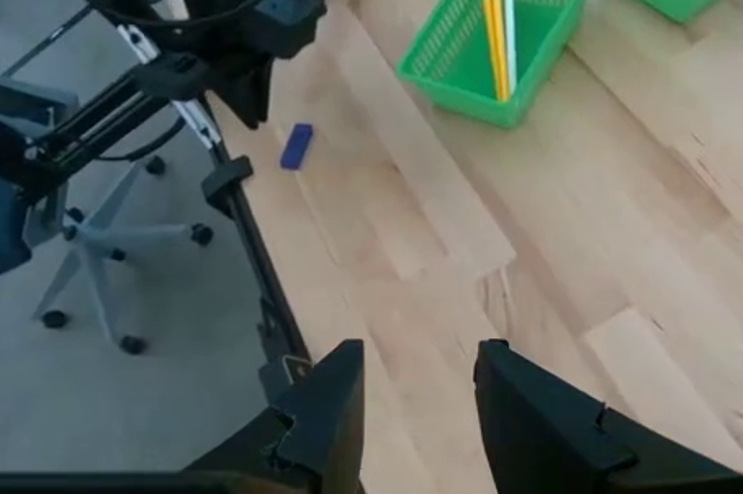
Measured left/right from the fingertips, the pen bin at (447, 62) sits 6 cm to the right.
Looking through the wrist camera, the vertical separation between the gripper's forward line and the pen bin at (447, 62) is 6 cm up.
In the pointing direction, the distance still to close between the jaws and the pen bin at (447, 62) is 44 cm.
